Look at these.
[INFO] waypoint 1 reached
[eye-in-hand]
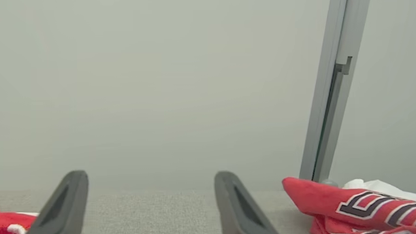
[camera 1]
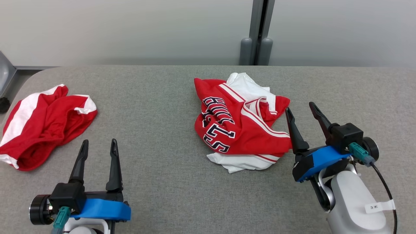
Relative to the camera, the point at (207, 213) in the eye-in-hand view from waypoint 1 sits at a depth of 38 cm.
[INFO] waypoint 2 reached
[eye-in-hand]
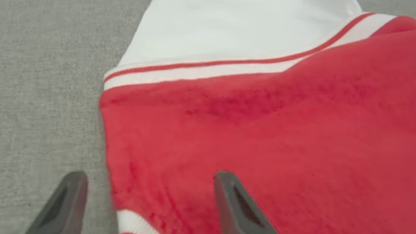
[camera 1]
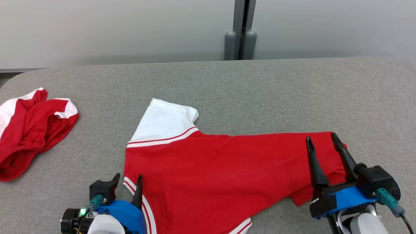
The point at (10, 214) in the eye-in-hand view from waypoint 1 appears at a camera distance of 31 cm.
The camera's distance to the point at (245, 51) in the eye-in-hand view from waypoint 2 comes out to 19 cm.
